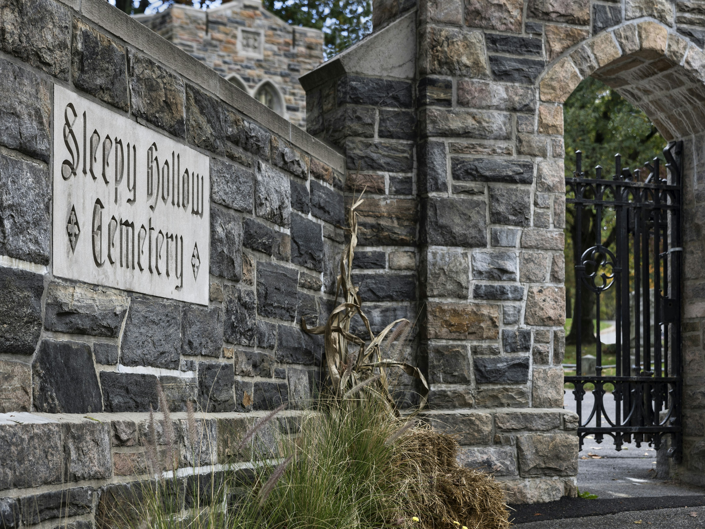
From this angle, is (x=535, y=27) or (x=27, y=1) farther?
(x=535, y=27)

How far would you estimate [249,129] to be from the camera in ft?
25.5

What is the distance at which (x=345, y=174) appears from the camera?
34.5 ft

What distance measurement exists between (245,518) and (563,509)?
399 cm

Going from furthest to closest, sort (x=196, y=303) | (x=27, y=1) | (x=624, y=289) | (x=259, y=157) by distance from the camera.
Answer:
(x=624, y=289) > (x=259, y=157) > (x=196, y=303) > (x=27, y=1)

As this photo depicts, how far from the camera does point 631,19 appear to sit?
11.5m

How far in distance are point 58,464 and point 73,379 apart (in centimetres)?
55

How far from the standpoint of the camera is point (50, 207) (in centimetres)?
490

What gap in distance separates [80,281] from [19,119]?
699 millimetres

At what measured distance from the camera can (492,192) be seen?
34.9 ft

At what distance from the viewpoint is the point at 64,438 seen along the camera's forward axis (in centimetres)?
463

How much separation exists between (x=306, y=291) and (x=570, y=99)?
26.3m

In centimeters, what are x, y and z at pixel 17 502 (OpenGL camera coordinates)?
(-88, -62, -427)

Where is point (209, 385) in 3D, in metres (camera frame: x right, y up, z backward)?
(-0.61, -0.51, -6.91)

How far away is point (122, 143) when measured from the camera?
18.6 ft

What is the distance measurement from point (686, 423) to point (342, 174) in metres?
3.77

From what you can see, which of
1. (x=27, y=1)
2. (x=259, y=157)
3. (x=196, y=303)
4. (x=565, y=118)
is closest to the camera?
(x=27, y=1)

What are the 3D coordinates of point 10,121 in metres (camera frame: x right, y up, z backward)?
(-0.97, 0.40, -4.60)

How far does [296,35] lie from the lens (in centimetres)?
3411

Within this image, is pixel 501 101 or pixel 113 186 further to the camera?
pixel 501 101

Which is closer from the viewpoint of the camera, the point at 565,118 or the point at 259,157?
the point at 259,157

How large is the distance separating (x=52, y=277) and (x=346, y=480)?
2565 mm

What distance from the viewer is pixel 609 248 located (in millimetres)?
39040
